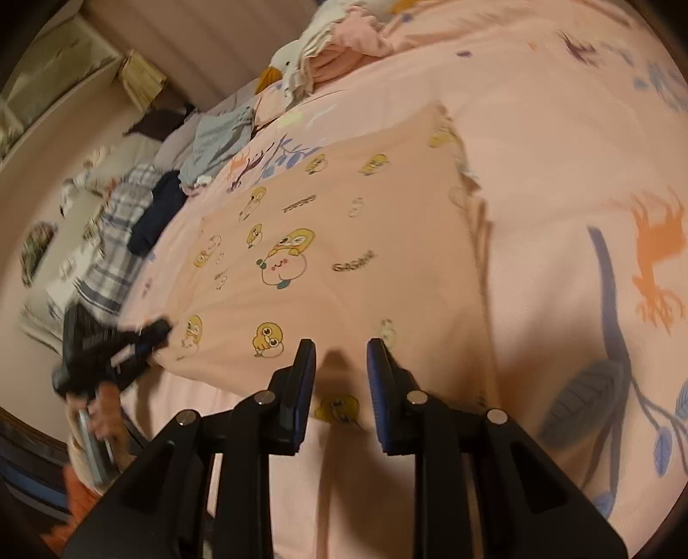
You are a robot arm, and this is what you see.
Relative to the camera, the spot at pixel (174,308) sits at a depth of 28.5 cm.
The spot at pixel (189,314) sits deeper in the scene than the spot at pixel (410,445), by 16.6 cm.
The estimated distance from the spot at pixel (290,144) to the spot at pixel (189,314) is 29.2 cm.
Of the spot at pixel (290,144) and the spot at pixel (306,470), nearest the camera position is the spot at pixel (306,470).
The segment joining the spot at pixel (306,470) and the spot at pixel (174,308) has a length of 27.2 cm.
